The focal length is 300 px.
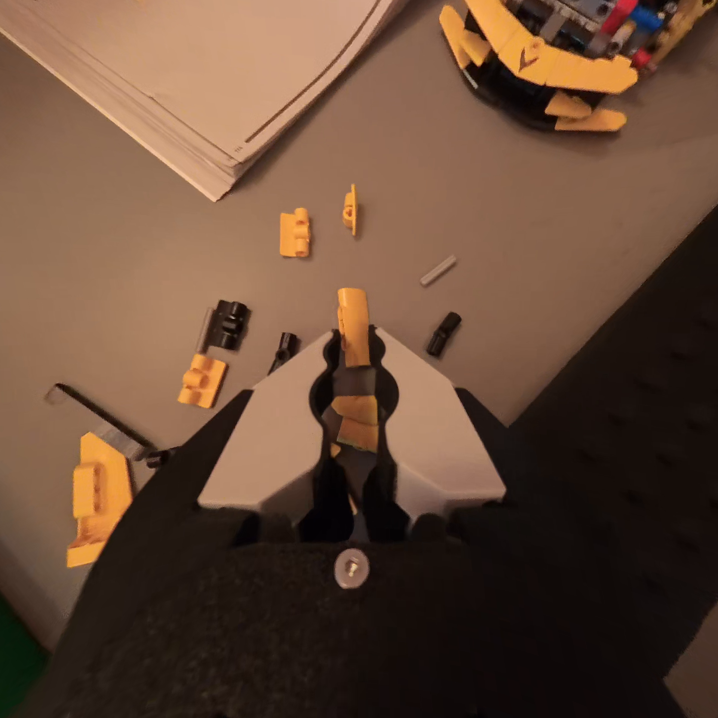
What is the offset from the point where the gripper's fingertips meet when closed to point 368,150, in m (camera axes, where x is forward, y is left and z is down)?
(0.019, -0.006, -0.104)

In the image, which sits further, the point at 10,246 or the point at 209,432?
the point at 10,246

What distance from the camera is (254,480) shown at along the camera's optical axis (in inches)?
2.67

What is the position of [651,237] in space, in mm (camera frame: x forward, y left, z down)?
(169, -164, -68)

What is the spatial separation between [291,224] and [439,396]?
124 mm

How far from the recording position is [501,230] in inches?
6.60

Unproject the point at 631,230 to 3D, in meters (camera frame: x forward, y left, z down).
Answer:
(0.170, -0.153, -0.072)

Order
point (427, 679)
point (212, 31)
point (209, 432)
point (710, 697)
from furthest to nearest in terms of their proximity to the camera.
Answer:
1. point (212, 31)
2. point (710, 697)
3. point (209, 432)
4. point (427, 679)

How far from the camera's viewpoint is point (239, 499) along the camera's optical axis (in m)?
0.064

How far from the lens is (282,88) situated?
6.64 inches

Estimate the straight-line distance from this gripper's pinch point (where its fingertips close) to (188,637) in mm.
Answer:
125

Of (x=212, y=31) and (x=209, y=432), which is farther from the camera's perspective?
(x=212, y=31)

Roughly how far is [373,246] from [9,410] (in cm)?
19.9

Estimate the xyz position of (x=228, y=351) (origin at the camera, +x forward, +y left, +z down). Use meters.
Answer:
(0.154, 0.067, -0.004)

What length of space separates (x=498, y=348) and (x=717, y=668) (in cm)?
17.8

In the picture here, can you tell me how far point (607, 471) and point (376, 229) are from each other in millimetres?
159

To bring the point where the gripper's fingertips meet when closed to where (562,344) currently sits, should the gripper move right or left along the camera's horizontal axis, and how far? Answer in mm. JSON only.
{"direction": "right", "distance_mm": 108}

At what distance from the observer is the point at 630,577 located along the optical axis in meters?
0.123

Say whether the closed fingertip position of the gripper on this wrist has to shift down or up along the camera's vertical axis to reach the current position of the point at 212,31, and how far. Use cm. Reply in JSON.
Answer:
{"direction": "up", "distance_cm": 17.3}

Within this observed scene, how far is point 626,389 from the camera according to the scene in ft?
0.452

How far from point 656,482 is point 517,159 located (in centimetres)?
17.7

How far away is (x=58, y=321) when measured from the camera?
0.503 feet

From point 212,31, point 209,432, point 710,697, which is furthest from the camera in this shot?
point 212,31

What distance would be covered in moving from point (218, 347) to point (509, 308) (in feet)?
0.508

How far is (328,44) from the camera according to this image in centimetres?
17.2

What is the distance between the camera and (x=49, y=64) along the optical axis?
0.169 meters
